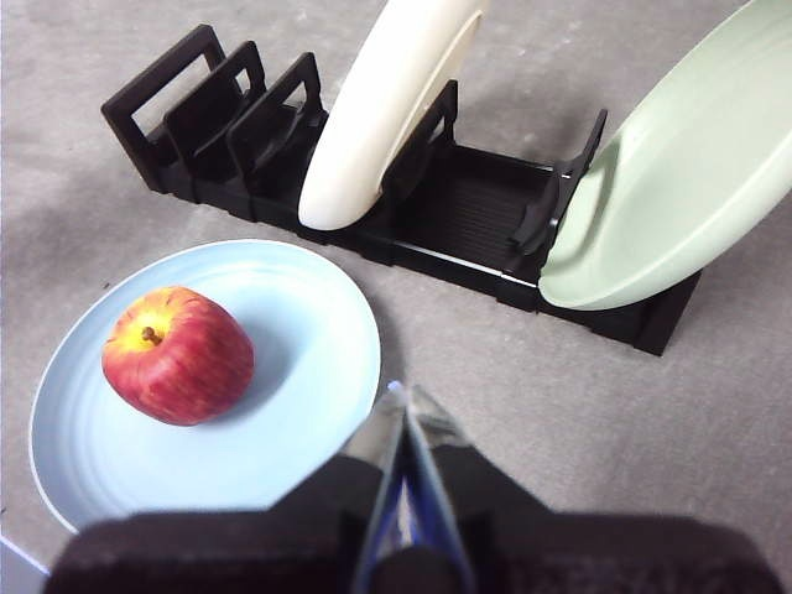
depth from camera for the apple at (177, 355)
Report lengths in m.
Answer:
0.278 metres
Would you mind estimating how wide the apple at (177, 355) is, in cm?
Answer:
7.5 centimetres
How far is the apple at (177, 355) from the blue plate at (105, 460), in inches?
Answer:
3.6 inches
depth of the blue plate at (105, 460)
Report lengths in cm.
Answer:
31.3 centimetres
